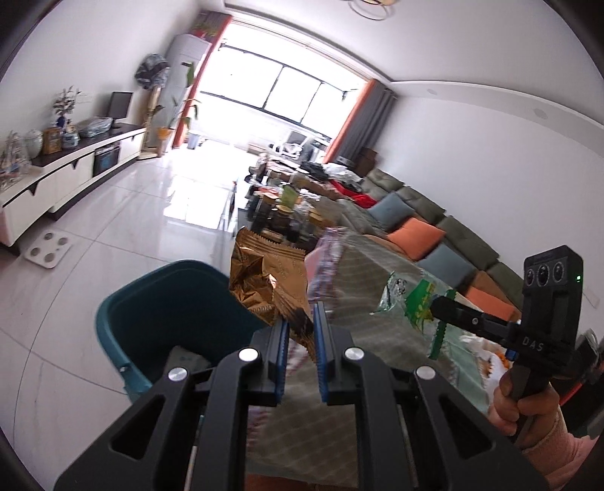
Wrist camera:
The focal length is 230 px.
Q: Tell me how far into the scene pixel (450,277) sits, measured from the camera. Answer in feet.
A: Around 4.9 feet
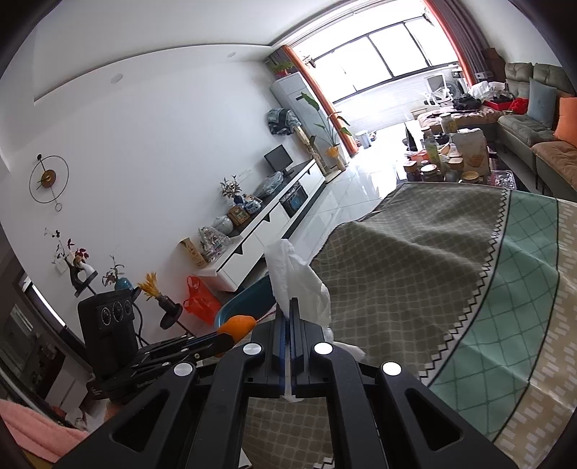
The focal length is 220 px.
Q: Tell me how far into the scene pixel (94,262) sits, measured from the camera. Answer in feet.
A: Around 3.9 feet
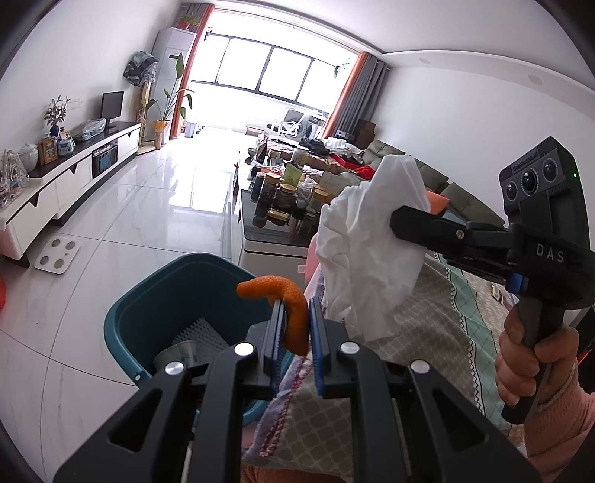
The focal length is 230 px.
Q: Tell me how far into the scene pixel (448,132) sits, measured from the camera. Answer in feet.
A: Around 6.3 feet
